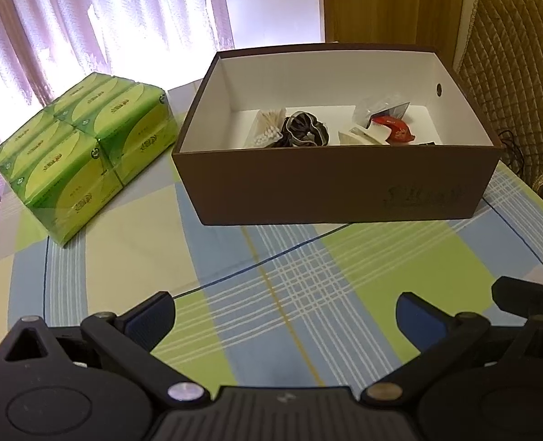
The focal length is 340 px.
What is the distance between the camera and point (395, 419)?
0.051 meters

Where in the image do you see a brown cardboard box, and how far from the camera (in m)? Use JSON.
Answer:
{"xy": [338, 186], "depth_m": 0.340}

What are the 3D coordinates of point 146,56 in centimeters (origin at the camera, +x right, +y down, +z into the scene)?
(-56.0, -72.0, 130.3)

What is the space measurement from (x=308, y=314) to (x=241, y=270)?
0.294 ft

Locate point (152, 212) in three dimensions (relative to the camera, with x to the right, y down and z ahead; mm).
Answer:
(-161, -11, 439)

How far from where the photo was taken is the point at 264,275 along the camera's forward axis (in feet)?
1.193

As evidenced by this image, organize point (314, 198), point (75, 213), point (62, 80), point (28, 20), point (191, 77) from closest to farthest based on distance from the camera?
point (314, 198) < point (75, 213) < point (28, 20) < point (62, 80) < point (191, 77)

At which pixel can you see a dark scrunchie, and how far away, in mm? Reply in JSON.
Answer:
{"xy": [306, 129], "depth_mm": 440}

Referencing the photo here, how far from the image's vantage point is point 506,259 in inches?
12.80

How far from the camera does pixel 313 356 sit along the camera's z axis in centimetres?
30.0

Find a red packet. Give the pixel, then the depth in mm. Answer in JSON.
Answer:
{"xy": [397, 129], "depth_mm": 423}

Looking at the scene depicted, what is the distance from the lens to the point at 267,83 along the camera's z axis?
1.665ft

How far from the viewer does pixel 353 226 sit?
15.28 inches

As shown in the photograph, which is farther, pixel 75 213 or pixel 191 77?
pixel 191 77

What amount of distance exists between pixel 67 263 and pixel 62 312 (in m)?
0.074

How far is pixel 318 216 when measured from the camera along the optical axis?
38.4 cm

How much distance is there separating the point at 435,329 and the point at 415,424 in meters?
0.056

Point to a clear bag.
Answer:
(377, 104)

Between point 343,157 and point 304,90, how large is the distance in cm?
25.5

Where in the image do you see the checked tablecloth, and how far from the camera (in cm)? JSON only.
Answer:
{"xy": [293, 286], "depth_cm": 35.1}

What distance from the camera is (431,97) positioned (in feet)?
1.562

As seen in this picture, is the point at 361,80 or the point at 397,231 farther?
the point at 361,80
